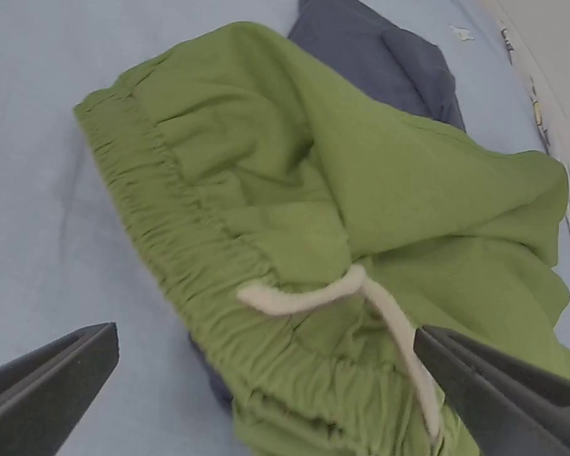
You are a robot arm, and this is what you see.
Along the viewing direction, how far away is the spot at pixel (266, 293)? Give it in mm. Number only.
100
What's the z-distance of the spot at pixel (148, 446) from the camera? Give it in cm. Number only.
12.1
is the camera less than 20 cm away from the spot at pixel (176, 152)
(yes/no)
yes
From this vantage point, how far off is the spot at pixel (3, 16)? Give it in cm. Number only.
13.8
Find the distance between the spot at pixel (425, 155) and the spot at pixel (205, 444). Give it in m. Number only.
0.162
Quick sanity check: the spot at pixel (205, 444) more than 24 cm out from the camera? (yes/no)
no
